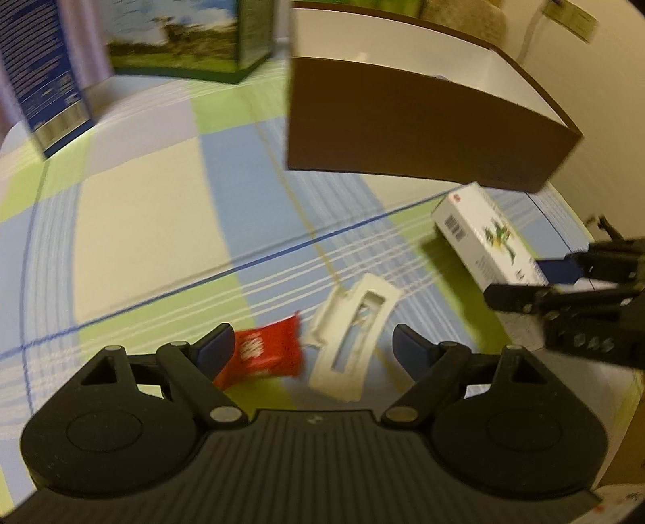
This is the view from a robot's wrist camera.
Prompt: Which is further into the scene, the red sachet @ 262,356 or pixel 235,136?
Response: pixel 235,136

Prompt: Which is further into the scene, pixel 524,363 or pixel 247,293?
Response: pixel 247,293

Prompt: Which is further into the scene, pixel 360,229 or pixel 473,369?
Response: pixel 360,229

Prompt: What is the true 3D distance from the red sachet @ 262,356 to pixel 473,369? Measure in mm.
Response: 142 millimeters

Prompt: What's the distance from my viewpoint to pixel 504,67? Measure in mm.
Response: 367 millimeters

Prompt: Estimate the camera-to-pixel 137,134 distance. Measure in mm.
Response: 321 millimeters

